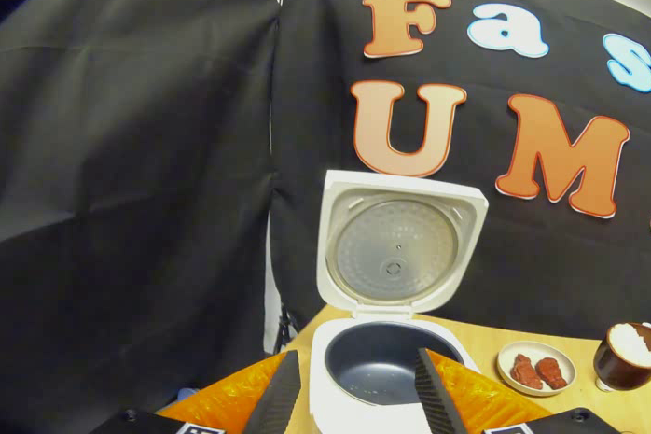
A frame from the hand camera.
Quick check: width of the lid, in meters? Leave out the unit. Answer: 0.236
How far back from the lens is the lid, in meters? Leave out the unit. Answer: 0.418
